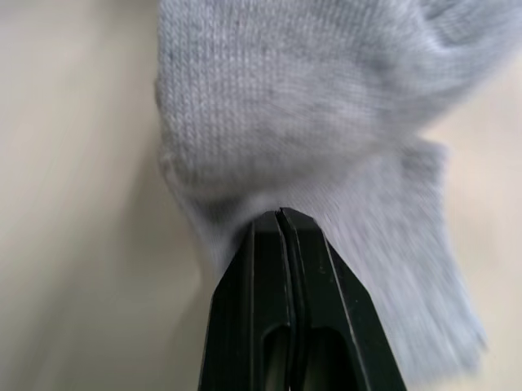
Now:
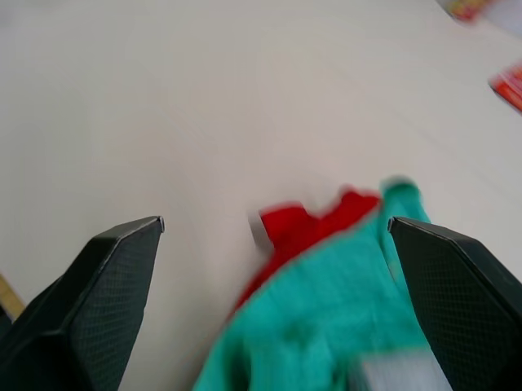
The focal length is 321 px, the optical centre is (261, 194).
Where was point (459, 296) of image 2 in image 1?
on the gripper
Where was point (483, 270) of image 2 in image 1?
on the gripper
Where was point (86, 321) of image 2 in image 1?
on the gripper
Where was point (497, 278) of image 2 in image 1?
on the gripper
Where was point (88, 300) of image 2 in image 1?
on the gripper
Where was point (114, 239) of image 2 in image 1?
on the gripper
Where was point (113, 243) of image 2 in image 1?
on the gripper
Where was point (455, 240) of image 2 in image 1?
on the gripper
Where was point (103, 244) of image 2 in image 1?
on the gripper
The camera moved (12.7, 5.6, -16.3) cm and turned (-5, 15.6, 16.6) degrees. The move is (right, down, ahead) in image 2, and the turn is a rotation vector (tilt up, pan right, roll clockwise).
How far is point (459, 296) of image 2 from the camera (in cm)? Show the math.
In image 1: it moves with the camera, so can't triangulate
Depth by eye ≈ 6.7 cm
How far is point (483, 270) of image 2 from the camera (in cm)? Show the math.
In image 1: it moves with the camera, so can't triangulate
Depth by eye ≈ 6.3 cm
